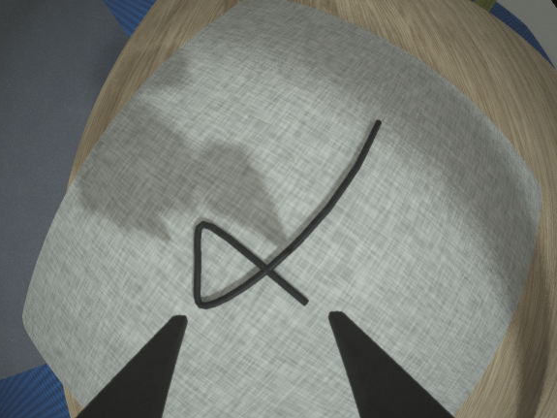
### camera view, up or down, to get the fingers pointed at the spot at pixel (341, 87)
up

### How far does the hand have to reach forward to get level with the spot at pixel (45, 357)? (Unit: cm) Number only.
2

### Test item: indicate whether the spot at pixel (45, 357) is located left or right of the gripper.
left

